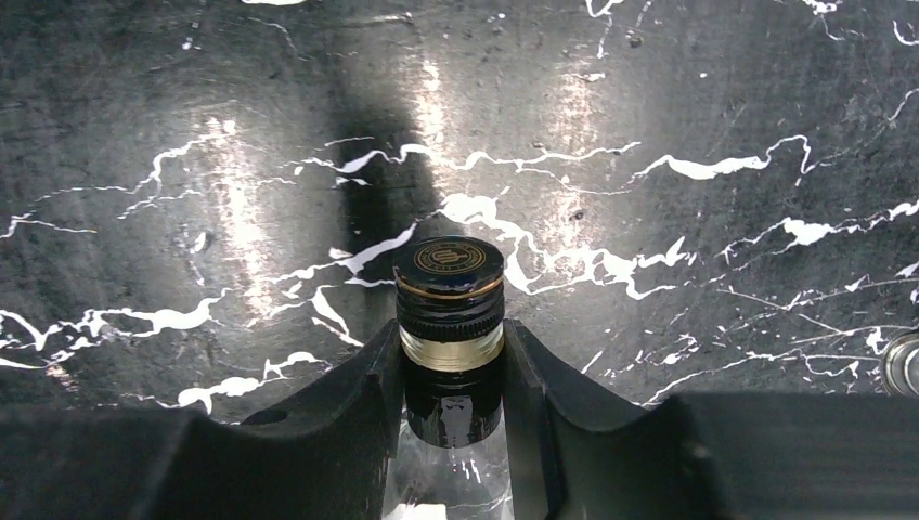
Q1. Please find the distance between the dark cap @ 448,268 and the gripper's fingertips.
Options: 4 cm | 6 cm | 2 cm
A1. 4 cm

